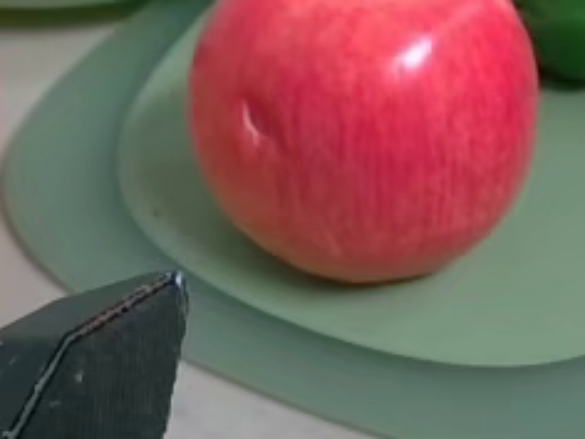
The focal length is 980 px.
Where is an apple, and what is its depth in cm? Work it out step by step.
Position in the image: (363, 73)
Endpoints: (189, 104), (536, 104)
Apparent size = 536 - 189 = 347 px
Actual size ~ 7.2 cm
Distance = focal length * actual size / apparent size = 980 * 7.2 / 347 = 20.3 cm
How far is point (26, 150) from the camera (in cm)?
24.4
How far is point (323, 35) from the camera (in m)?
0.19
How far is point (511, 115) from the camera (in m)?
0.20
